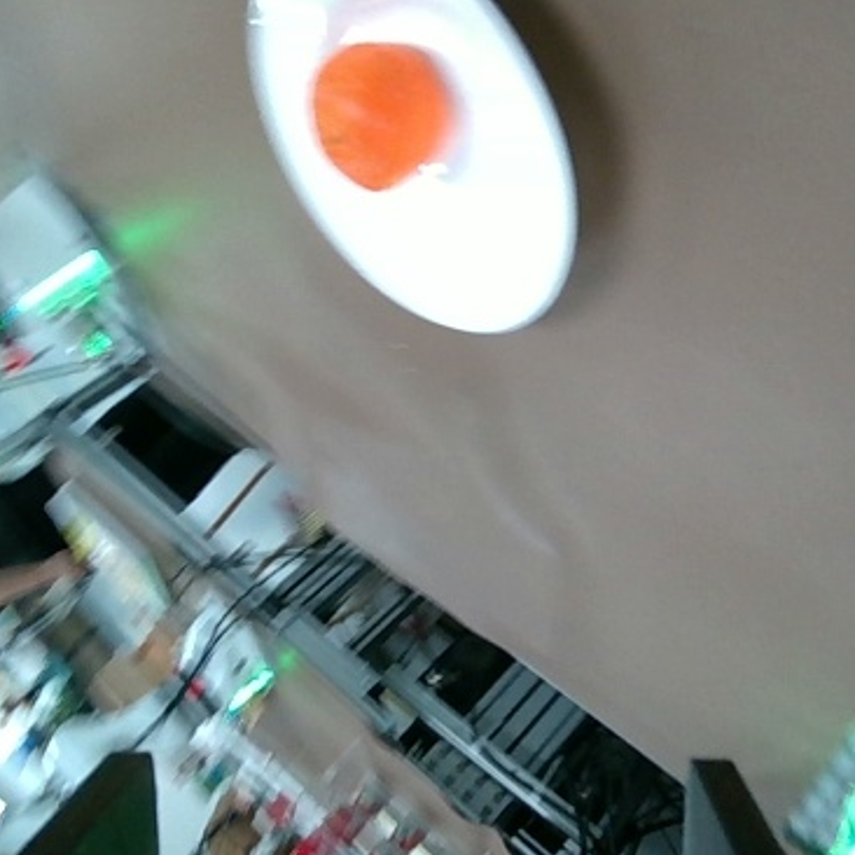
Give the sideways, vertical and forward/back distances from the fingertips to the plate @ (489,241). Answer in millimeters. Answer in a sentence.
Head 14 millimeters to the right, 134 millimeters up and 348 millimeters forward.

sideways offset the orange vs gripper
Answer in millimeters. Tell me briefly.
I'd say 38 millimeters to the left.

Forward distance along the gripper's pointing direction, fingertips to the orange (millimeters)? Tell me briefly.
304 millimeters from the fingertips.

